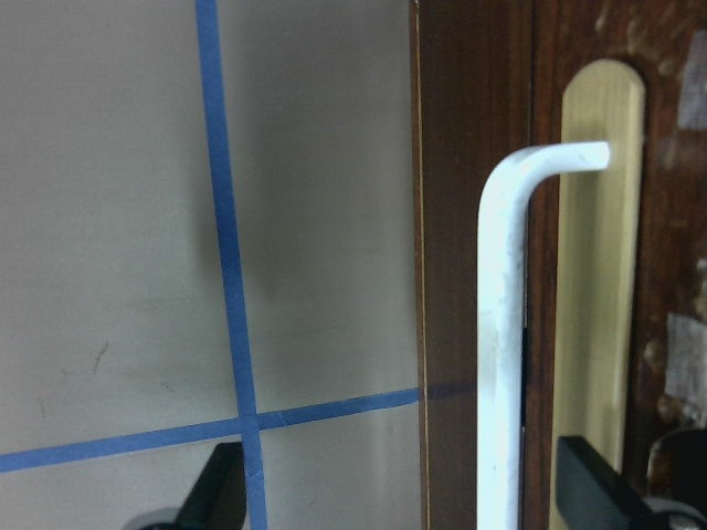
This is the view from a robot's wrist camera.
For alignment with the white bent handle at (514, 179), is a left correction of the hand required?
no
